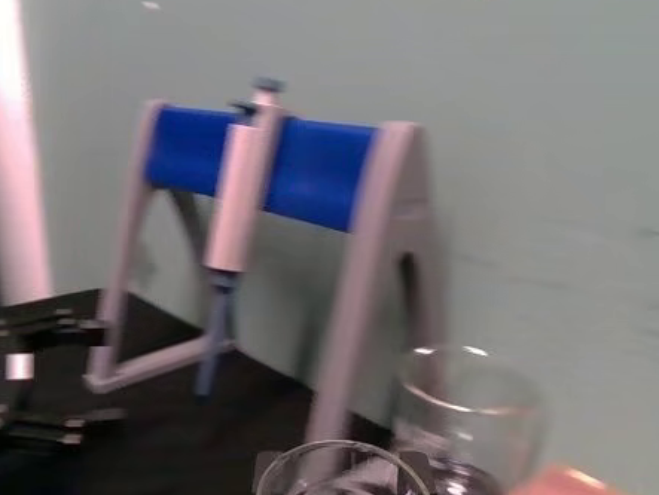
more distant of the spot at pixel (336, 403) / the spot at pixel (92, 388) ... The spot at pixel (92, 388)
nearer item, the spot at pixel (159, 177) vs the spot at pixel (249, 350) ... The spot at pixel (159, 177)
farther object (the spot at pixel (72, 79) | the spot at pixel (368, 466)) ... The spot at pixel (72, 79)
